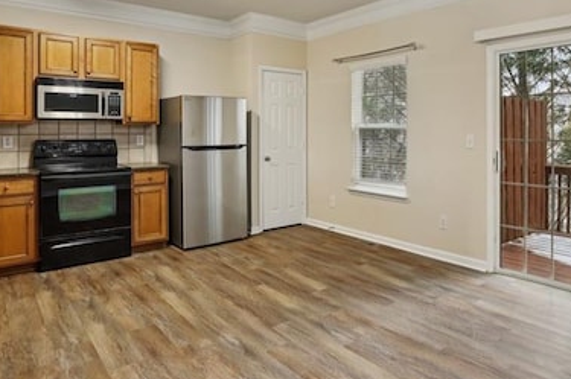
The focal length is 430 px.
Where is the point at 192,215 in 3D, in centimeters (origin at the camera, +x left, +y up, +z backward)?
(97, -25, -506)

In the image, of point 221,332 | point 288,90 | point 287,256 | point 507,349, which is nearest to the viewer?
point 507,349

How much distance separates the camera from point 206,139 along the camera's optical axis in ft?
16.6

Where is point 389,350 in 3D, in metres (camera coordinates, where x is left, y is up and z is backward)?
(-0.62, -0.94, -2.58)

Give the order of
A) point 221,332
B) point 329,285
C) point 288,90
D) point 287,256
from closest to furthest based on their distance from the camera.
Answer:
point 221,332 < point 329,285 < point 287,256 < point 288,90

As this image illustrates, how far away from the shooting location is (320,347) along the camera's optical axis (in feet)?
8.83

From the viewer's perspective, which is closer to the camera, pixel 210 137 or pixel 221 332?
pixel 221 332

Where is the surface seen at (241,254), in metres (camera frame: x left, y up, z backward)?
(0.42, -0.66, -4.76)

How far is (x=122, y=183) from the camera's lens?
15.9 feet

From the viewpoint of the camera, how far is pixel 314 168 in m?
5.83

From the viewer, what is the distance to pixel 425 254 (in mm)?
4372

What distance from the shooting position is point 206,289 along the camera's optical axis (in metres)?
3.78

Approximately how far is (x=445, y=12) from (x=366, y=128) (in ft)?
5.46

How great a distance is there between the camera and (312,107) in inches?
227

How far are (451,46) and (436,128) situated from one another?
2.70ft

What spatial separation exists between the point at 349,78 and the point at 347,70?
0.10 metres

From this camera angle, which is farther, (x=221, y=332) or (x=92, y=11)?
(x=92, y=11)

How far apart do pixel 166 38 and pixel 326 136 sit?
2.30 m

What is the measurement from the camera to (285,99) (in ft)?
18.8

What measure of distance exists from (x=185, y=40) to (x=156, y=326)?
12.2ft

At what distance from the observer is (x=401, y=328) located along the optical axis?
2851 millimetres

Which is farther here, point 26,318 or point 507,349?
point 26,318

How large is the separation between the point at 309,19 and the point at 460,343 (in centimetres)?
429
